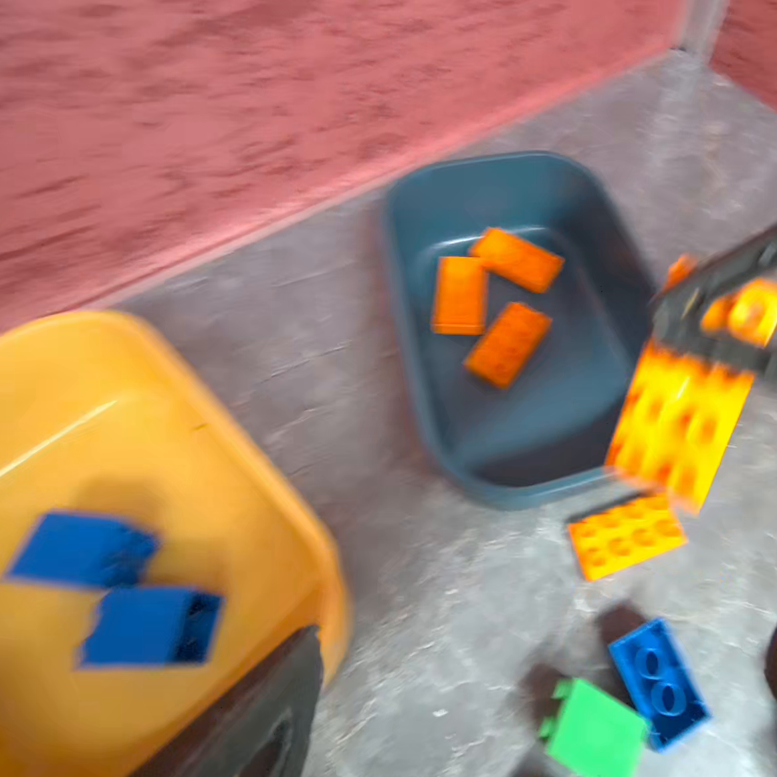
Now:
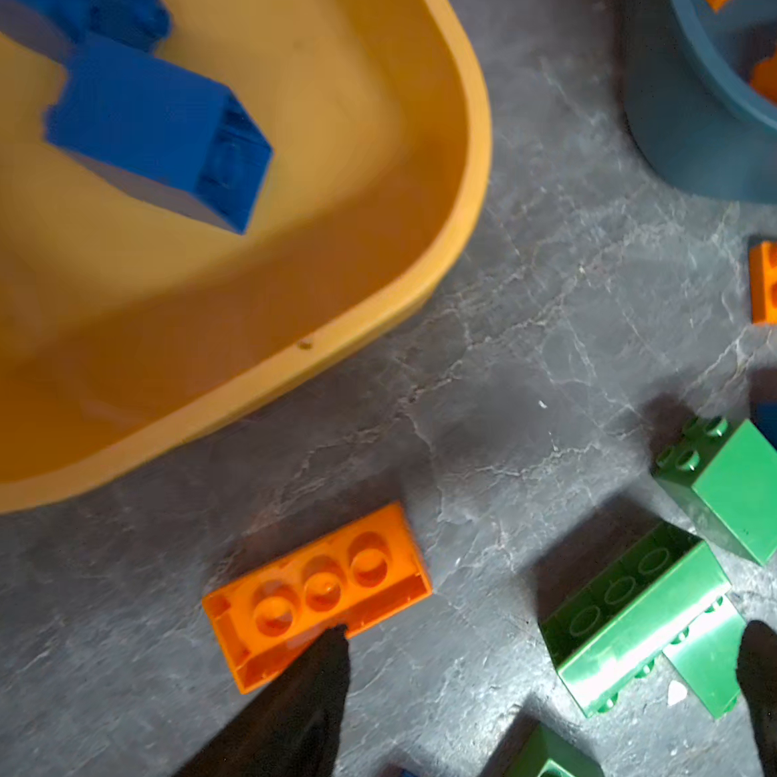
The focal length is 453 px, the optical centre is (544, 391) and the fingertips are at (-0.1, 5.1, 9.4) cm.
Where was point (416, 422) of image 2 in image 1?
[342, 769]
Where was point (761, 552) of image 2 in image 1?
out of view
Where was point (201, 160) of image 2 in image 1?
[177, 637]
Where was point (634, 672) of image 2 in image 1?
out of view
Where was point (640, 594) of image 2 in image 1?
out of view
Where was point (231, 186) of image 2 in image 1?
[195, 639]
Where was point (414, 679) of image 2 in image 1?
out of view
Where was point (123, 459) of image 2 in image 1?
out of view
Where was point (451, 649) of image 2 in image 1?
out of view
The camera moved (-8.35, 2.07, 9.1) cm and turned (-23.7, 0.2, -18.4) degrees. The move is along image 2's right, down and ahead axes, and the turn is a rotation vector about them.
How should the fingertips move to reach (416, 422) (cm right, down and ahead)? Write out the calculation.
Same point in image 1: (342, 769)
Lens distortion: small
With the camera's turn undone = (342, 769) rotated by (23.7, -0.2, 18.4) degrees = (313, 462)
Shift in x = 313 - 416 = -103 px
Pixels from centre = 313 - 544 = -231 px
Depth = (focal length * move right - pixels from centre * move ahead) / shift = (453 * (-8.35) - (-231) * 9.1) / (-103) = (-3782.55 - (-2102.1)) / (-103) = -1680.45 / (-103) = 16.3 cm
Right of the camera = (x - centre x) * depth / focal length = (416 - 544) * 16.3 / 453 = -4.6 cm
Down from the camera = (y - centre y) * depth / focal length = (422 - 391) * 16.3 / 453 = 1.1 cm
Offset = (right, down, depth) - fingertips = (-4.6, 1.1, 16.3) - (-0.1, 5.1, 9.4) = (-4.5, -4.0, 6.9) cm
If I closed now, would that point be between the fingertips? no
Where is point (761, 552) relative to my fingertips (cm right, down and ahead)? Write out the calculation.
Same point in image 1: out of view, so can't triangulate
Estimated depth ~ 15.8 cm
Right of the camera ~ 7.6 cm
Down from the camera ~ 5.3 cm
Offset = (right, down, depth) - fingertips = (7.6, 5.3, 15.8) - (-0.1, 5.1, 9.4) = (7.7, 0.2, 6.4) cm
If I closed now, would that point be between the fingertips? no
